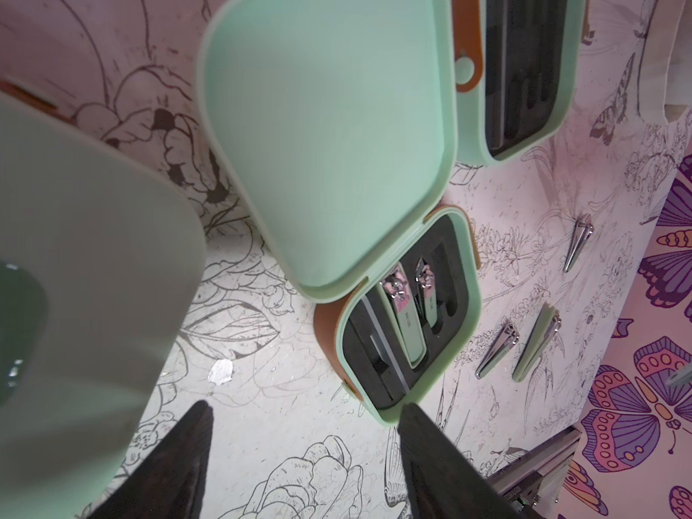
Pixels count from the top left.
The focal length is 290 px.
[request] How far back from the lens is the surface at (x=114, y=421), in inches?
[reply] Its depth is about 3.1 in.
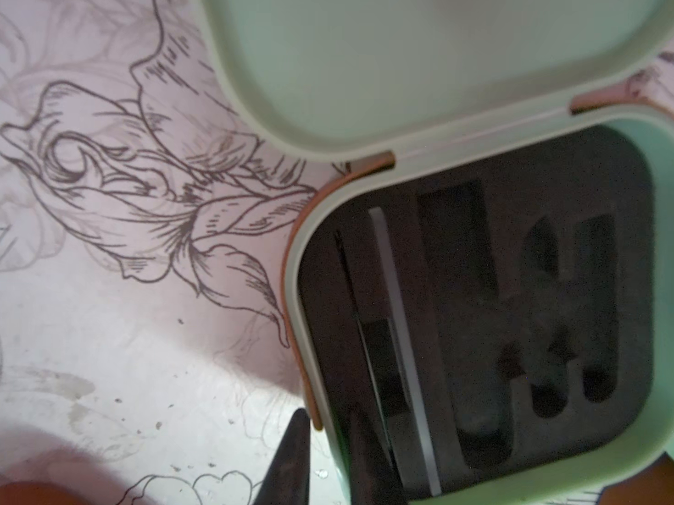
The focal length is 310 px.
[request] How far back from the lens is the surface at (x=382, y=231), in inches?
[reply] Its depth is about 3.1 in.
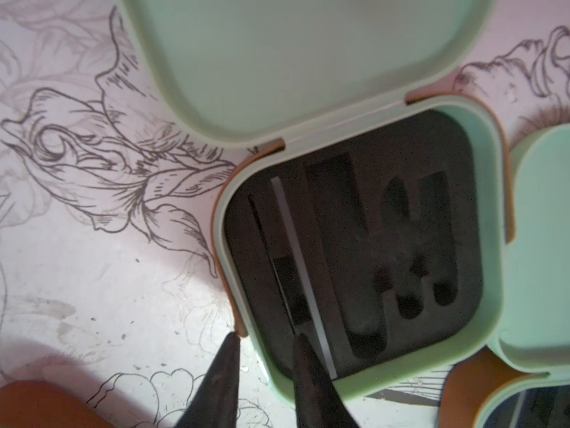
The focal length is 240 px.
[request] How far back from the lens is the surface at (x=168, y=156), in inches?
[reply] Its depth is about 3.4 in.
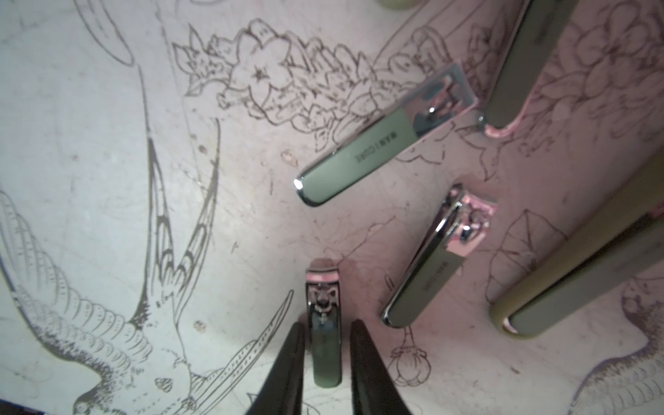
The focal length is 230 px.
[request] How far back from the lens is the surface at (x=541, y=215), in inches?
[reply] Its depth is about 3.2 in.
